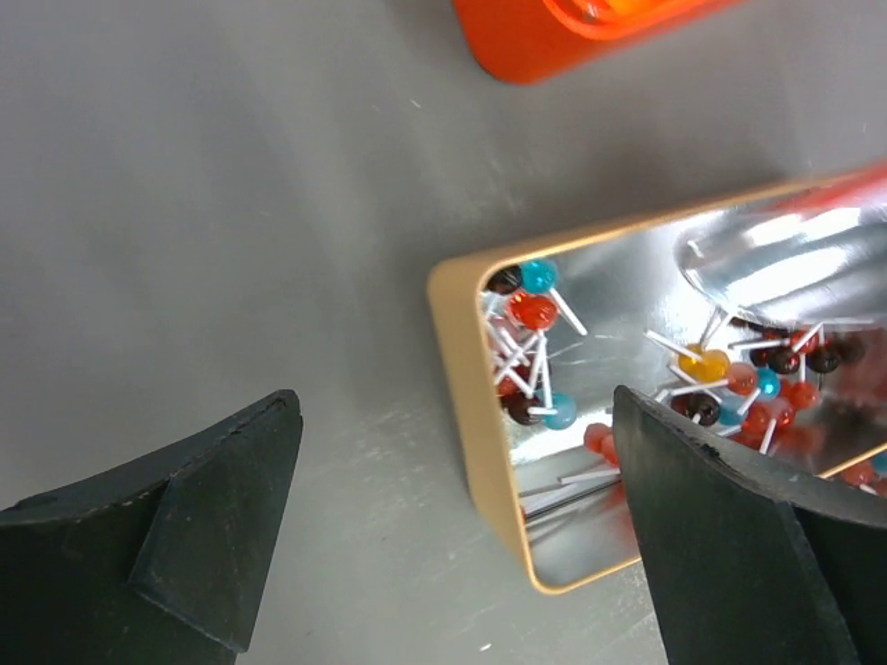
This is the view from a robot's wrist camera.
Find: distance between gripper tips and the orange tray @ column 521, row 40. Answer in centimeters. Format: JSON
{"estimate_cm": 11.5}
